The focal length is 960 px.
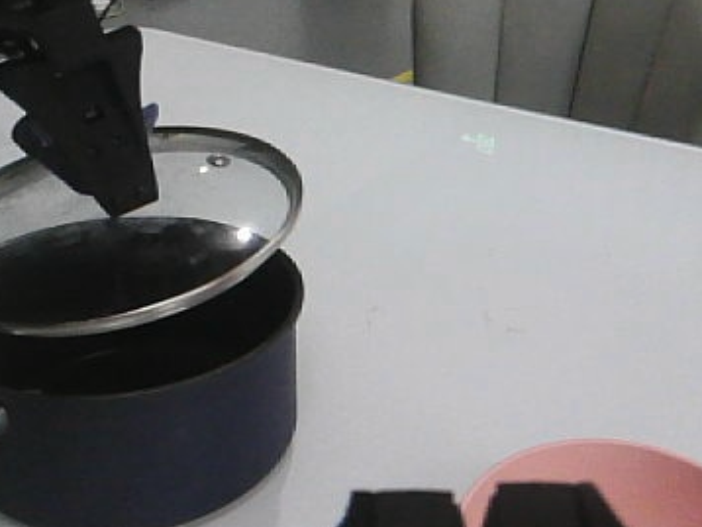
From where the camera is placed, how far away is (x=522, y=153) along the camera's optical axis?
34.18 inches

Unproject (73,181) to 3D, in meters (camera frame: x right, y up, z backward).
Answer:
(-0.112, 0.033, -0.410)

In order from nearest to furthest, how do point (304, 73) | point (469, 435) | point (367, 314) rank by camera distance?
point (469, 435) < point (367, 314) < point (304, 73)

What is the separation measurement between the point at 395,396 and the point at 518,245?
0.212 metres

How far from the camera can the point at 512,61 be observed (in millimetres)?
1440

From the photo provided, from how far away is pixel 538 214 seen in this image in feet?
2.491

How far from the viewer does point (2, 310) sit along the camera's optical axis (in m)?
0.417

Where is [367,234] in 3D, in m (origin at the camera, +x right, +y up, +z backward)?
(0.013, 0.022, -0.729)

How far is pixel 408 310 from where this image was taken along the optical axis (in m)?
0.632

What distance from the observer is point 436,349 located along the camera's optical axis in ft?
1.942

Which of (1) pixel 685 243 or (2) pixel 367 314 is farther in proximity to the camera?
(1) pixel 685 243

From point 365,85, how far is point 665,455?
686 mm

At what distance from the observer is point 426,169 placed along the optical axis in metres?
0.836

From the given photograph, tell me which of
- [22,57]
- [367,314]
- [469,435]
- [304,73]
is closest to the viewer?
[22,57]

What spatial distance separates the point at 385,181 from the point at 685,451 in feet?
1.264

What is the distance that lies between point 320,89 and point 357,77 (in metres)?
0.054

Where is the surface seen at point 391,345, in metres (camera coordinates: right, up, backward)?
(0.025, -0.051, -0.594)

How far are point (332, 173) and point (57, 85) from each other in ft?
1.527

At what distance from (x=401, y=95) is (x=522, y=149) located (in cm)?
17.6

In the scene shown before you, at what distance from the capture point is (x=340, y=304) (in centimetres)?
63.9

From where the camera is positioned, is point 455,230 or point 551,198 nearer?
point 455,230

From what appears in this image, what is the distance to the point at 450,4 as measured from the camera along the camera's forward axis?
1.399m
